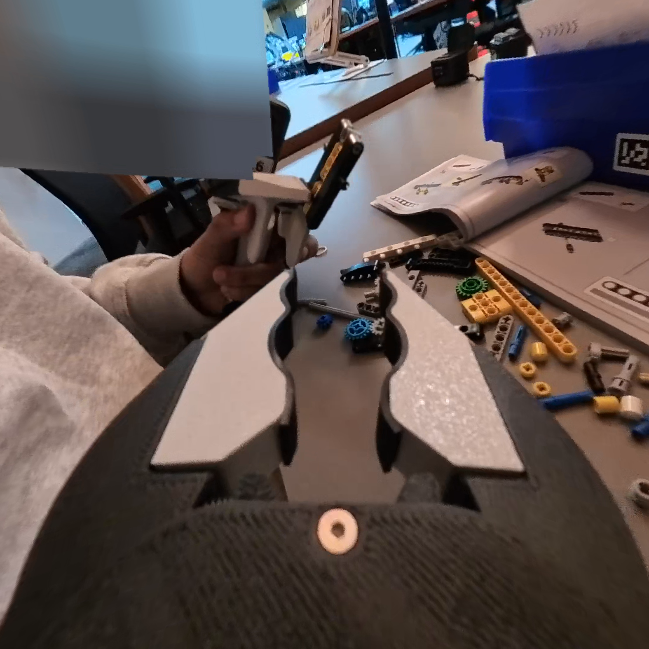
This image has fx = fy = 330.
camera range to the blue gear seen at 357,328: 24.9 cm
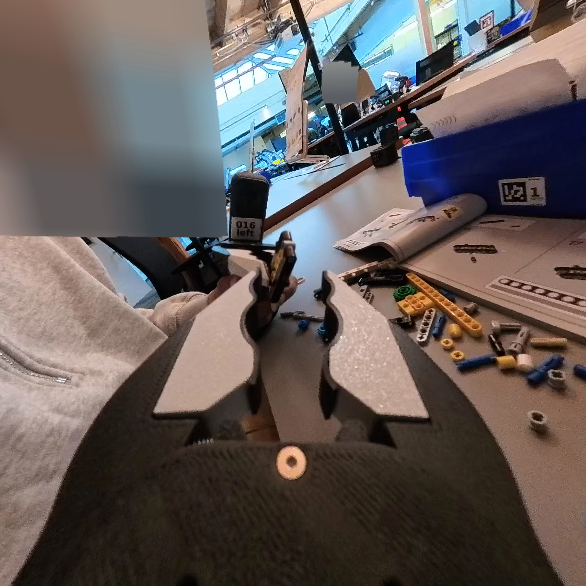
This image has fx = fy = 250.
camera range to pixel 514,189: 25.4 cm
